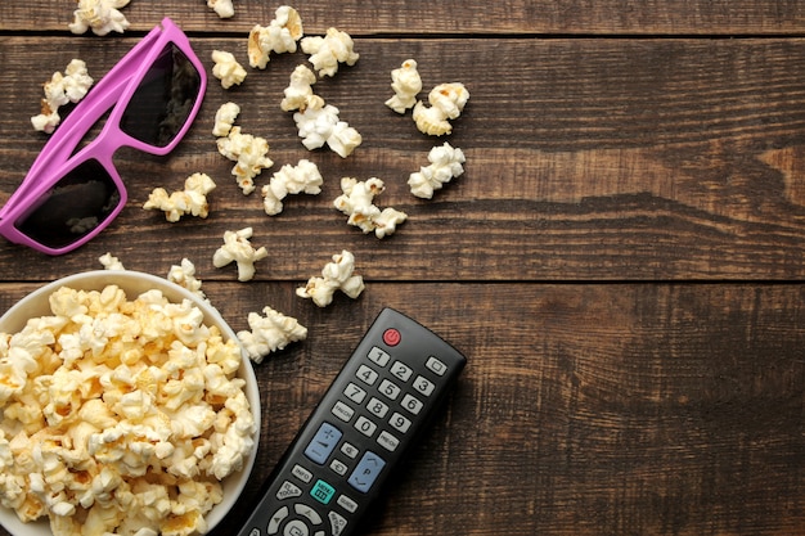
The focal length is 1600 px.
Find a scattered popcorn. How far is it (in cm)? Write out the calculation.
Location: (62, 94)
Endpoints: (37, 130), (85, 63)
Apparent size = √((85 - 37)² + (130 - 63)²) = 82 px
Physical size ≈ 4.3 cm
Depth = focal length · physical size / apparent size = 1600 · 4.3 / 82 = 83.9 cm
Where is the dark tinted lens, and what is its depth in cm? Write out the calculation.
Location: (72, 207)
Endpoints: (30, 237), (111, 178)
Apparent size = √((111 - 30)² + (237 - 178)²) = 100 px
Physical size ≈ 5.1 cm
Depth = focal length · physical size / apparent size = 1600 · 5.1 / 100 = 81.6 cm
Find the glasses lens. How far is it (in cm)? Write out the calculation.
Location: (162, 99)
Endpoints: (142, 140), (184, 54)
Apparent size = √((184 - 142)² + (140 - 54)²) = 96 px
Physical size ≈ 5.0 cm
Depth = focal length · physical size / apparent size = 1600 · 5.0 / 96 = 83.3 cm
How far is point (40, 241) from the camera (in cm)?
82.2
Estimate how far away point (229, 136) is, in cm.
83.5
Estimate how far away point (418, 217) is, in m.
0.836
